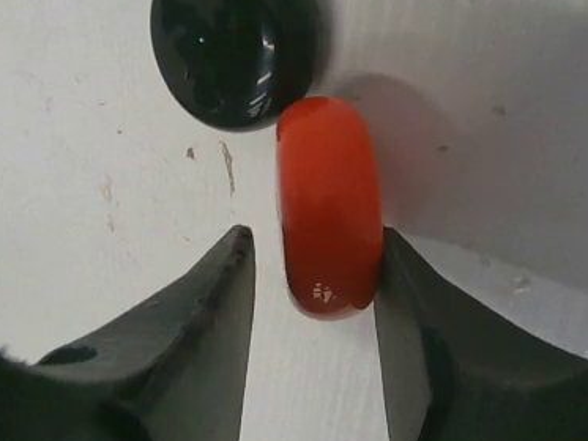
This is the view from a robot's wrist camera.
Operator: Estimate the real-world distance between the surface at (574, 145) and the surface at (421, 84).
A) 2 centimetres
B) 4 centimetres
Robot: B) 4 centimetres
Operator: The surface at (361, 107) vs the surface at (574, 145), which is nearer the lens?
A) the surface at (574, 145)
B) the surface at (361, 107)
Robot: A) the surface at (574, 145)
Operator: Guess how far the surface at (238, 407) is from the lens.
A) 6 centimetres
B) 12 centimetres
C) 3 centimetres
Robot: B) 12 centimetres
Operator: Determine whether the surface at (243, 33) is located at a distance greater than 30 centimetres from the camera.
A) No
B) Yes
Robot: A) No
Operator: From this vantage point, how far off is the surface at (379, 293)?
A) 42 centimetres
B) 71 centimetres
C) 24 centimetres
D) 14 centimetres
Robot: D) 14 centimetres
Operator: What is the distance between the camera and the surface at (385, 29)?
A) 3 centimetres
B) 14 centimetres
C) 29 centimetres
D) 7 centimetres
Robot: B) 14 centimetres
